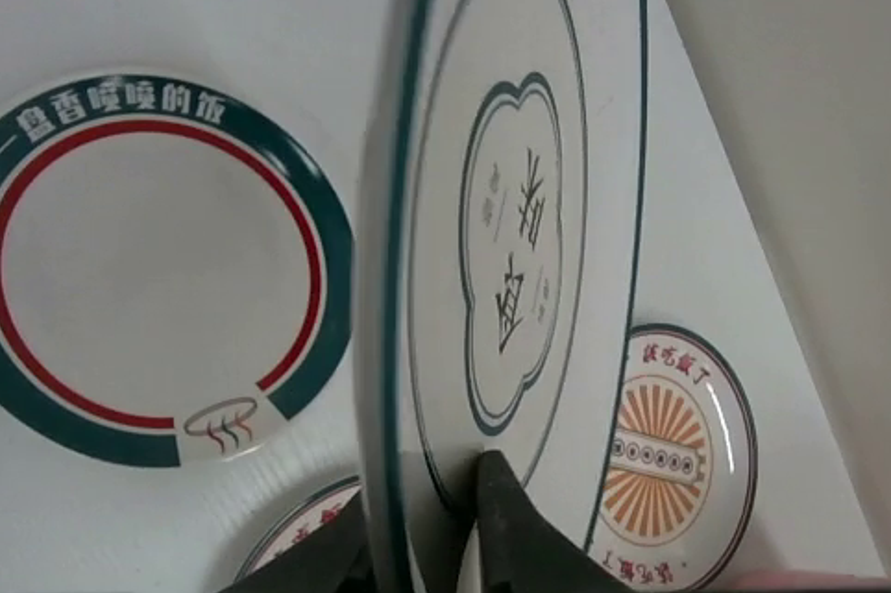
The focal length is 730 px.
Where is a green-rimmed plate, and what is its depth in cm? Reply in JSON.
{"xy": [500, 193], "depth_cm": 14.7}
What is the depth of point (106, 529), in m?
0.317
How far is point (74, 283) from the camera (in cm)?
31.6
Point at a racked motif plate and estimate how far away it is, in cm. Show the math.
Location: (143, 239)
Edge pixels: (142, 74), (142, 464)
Span in the image = 464 - 74 = 390 px
Real span ≈ 17.6 cm
Depth = focal length · real span / span in the image = 730 · 17.6 / 390 = 32.9 cm
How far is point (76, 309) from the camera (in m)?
0.316
